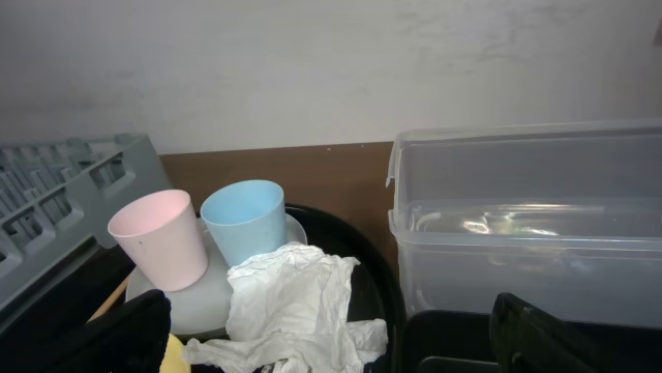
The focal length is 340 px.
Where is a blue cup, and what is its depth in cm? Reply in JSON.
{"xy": [242, 211], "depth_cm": 34.5}
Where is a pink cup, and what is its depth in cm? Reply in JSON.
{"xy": [146, 236], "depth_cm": 29.1}
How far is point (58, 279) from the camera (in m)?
0.369
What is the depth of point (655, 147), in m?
0.322
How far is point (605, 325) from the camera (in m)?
0.203
